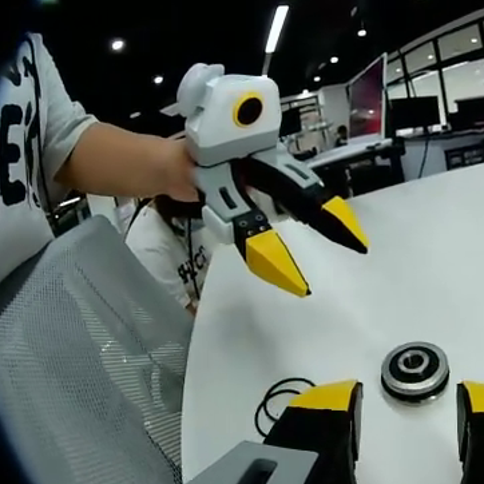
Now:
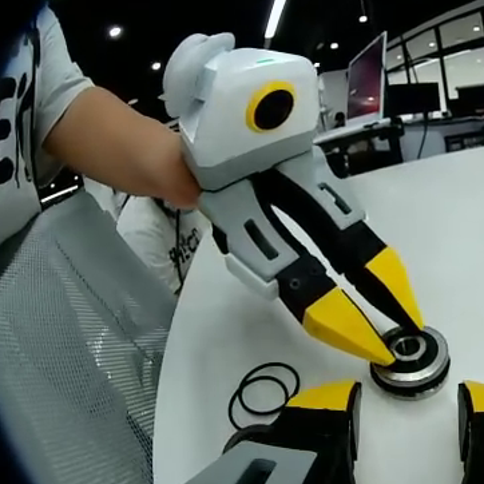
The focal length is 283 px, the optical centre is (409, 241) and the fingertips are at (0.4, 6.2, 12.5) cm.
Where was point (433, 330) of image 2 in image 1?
[435, 347]
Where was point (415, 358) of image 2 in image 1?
[419, 371]
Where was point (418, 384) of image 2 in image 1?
[421, 392]
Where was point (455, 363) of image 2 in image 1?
[454, 371]
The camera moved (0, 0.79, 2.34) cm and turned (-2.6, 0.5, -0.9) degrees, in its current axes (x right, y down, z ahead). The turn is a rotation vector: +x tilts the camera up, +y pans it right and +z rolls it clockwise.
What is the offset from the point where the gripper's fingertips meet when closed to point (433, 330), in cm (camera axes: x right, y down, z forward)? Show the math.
In image 1: (435, 347)
Lens distortion: small
Corrected for the turn = (435, 347) rotated by (2.6, -0.5, 0.9) degrees = (431, 333)
Parallax in y = 333 − 330 = 3 px, too small to triangulate
Depth ≈ 15.1 cm
Right of the camera ≈ 1.3 cm
Down from the camera ≈ 5.0 cm
From the fingertips = (right, down, depth) − fingertips = (1.3, 5.0, 15.1) − (0.4, 6.2, 12.5) = (0.9, -1.2, 2.6) cm
Between the fingers? no
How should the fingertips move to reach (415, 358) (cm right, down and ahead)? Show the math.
In image 1: (419, 371)
Lens distortion: too large to triangulate
Depth ≈ 13.3 cm
Right of the camera ≈ 0.3 cm
Down from the camera ≈ 5.9 cm
From the fingertips = (right, down, depth) − fingertips = (0.3, 5.9, 13.3) − (0.4, 6.2, 12.5) = (-0.1, -0.3, 0.8) cm
Between the fingers? maybe
